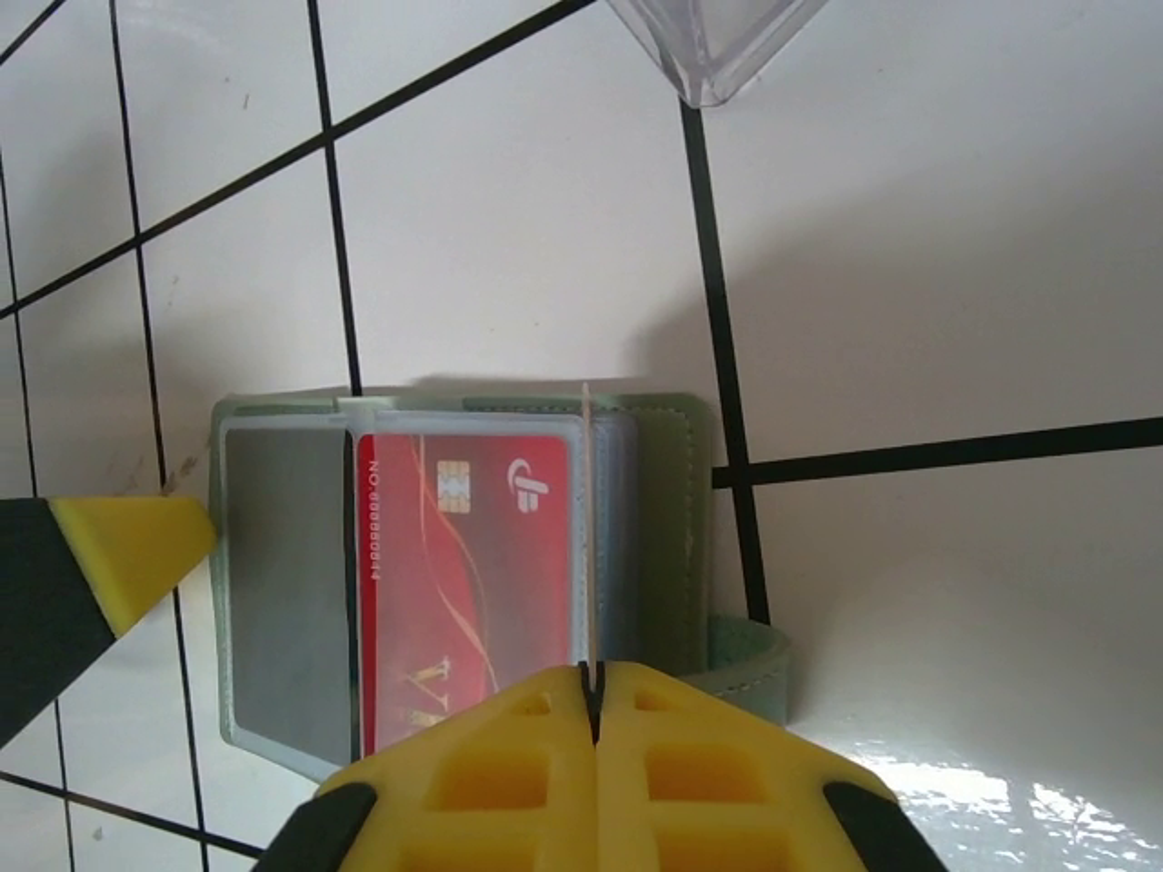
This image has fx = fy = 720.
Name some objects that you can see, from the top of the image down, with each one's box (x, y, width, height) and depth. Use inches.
1. clear plastic container: [609, 0, 216, 107]; 5.2 in
2. green card holder: [214, 391, 575, 332]; 5.0 in
3. red bank card: [356, 434, 216, 318]; 5.9 in

